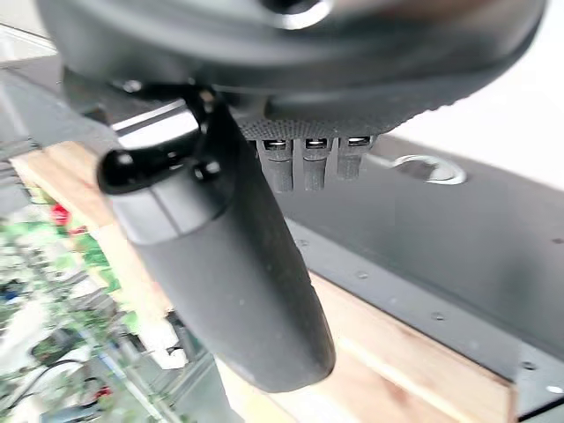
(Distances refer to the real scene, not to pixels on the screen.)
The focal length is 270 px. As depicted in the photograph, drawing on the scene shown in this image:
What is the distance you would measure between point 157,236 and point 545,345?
15.69 inches

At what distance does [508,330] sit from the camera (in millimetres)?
287

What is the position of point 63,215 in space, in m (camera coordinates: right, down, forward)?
(-0.547, -0.011, 0.673)

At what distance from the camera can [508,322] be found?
0.967 feet

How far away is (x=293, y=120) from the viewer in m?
0.071

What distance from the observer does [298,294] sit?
3.26 inches

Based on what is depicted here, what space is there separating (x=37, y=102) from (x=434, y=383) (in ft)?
3.475

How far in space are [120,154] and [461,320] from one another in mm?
370

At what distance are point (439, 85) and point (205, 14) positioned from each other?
0.046m

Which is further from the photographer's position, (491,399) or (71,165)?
(71,165)

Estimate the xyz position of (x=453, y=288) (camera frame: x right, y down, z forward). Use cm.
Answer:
(21.3, 8.4, 32.5)

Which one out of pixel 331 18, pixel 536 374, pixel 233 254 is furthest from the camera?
pixel 536 374

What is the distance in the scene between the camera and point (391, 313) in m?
0.351

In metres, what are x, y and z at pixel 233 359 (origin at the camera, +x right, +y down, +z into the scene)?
(-0.015, 0.045, 0.084)

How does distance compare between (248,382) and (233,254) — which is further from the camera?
(248,382)

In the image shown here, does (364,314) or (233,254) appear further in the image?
(364,314)

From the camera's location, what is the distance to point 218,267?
0.063 metres

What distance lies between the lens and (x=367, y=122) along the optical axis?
71 mm

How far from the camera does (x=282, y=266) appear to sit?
76 mm

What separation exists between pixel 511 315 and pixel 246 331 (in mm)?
364

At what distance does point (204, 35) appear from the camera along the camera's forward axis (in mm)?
45

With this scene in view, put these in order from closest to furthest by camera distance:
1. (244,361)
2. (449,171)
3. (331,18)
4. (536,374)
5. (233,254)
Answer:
(331,18), (233,254), (244,361), (536,374), (449,171)

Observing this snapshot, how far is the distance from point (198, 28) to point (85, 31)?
0.065ft
